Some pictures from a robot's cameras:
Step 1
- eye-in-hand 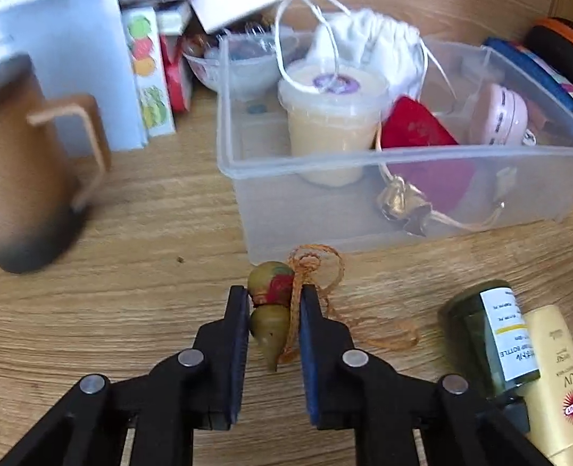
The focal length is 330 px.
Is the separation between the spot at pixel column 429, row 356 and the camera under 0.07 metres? no
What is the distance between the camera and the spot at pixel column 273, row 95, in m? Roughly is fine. ~0.26 metres
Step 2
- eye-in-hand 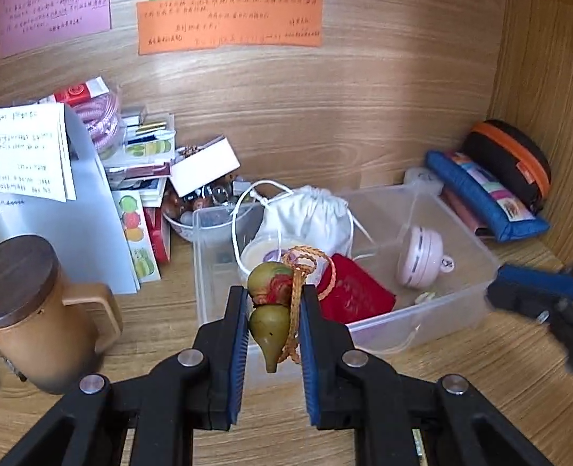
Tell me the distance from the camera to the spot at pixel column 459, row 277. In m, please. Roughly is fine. ~0.30 metres
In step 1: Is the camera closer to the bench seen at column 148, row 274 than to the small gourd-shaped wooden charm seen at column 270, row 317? no
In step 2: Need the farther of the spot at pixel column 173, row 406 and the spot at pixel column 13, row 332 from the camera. the spot at pixel column 13, row 332
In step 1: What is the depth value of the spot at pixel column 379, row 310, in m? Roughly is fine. ~0.16 metres
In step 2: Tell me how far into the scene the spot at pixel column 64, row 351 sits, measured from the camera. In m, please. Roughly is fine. ~0.19 metres
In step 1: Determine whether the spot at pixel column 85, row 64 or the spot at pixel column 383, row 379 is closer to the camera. the spot at pixel column 383, row 379
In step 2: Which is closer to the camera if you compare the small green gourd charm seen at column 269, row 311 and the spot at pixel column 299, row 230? the small green gourd charm seen at column 269, row 311
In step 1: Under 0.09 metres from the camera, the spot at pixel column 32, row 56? no
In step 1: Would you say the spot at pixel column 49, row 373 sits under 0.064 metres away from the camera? no
